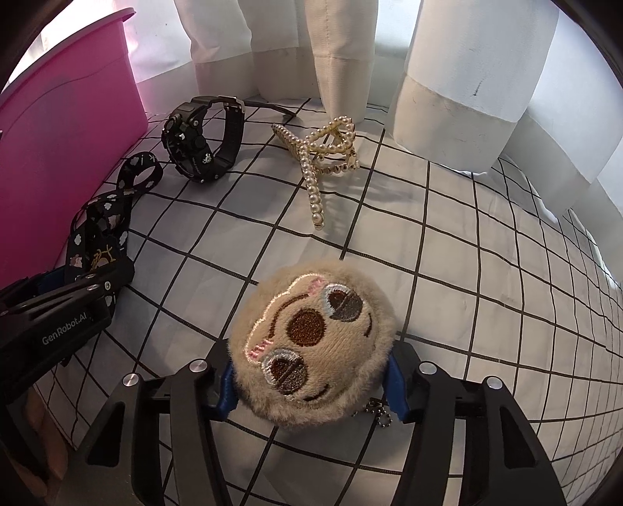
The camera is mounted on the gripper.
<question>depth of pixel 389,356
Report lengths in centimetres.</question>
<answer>8.8 cm</answer>
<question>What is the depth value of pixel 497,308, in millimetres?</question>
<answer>125 mm</answer>
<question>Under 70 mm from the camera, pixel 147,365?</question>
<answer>no</answer>
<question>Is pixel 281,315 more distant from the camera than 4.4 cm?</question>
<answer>yes</answer>
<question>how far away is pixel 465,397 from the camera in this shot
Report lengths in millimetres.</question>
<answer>61 mm</answer>
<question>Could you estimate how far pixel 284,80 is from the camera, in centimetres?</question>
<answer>20.9 cm</answer>
